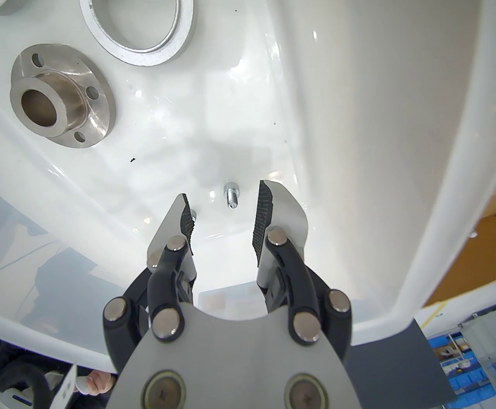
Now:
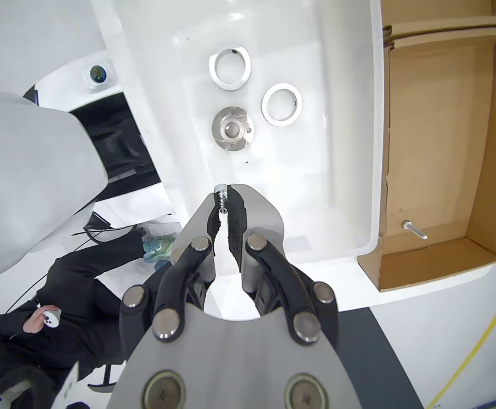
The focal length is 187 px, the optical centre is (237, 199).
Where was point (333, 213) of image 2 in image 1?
[320, 213]
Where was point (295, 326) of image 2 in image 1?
on the gripper
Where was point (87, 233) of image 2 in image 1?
hidden
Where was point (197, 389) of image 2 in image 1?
on the gripper
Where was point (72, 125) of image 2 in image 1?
out of view
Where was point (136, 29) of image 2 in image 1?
out of view
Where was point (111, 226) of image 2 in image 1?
hidden
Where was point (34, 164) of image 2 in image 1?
out of view
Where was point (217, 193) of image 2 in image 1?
moved
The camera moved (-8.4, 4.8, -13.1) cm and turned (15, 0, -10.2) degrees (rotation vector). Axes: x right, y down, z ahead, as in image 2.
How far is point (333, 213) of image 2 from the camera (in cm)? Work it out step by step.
In image 1: (320, 213)
Lens distortion: small
With the camera's turn undone = (320, 213) rotated by (-15, 0, 10.2) degrees = (317, 280)
Shift in y = 280 - 213 = 67 px
Pixels from centre = 280 - 199 = 81 px
Depth = (focal length * move down - pixels from centre * move ahead) / shift = (187 * 4.8 - 81 * (-13.1)) / 67 = (897.6 - (-1061.1)) / 67 = 1958.7 / 67 = 29.2 cm
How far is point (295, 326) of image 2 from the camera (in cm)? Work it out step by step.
In image 1: it moves with the camera, so can't triangulate
Depth ≈ 5.6 cm
